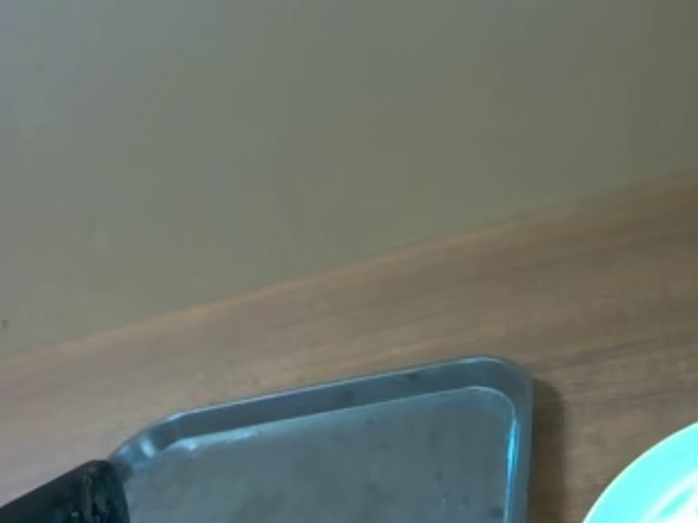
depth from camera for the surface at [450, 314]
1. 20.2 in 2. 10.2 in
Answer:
1
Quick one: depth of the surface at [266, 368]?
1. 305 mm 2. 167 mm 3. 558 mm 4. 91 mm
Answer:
3
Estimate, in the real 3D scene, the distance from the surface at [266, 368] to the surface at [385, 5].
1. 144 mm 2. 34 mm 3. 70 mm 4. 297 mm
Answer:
4
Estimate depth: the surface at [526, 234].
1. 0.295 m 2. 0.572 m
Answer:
2
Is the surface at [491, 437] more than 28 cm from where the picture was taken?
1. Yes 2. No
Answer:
1
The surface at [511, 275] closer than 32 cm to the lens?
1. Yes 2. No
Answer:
2
